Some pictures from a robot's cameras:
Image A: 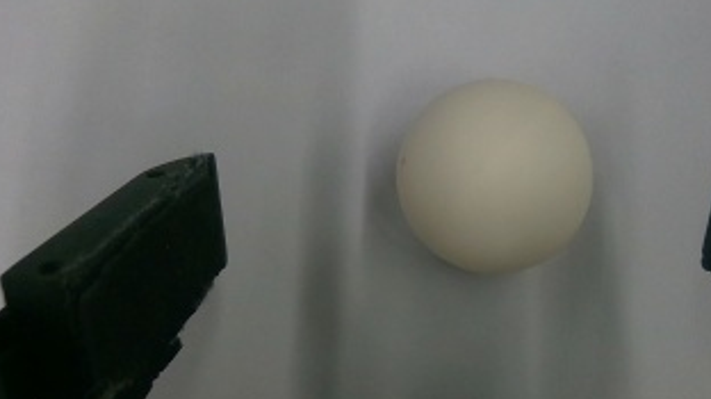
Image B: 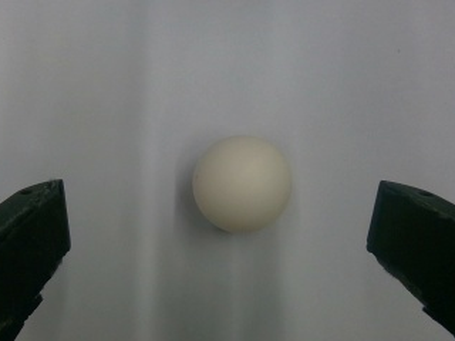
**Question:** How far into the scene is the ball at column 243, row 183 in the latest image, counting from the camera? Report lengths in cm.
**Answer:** 11.0 centimetres

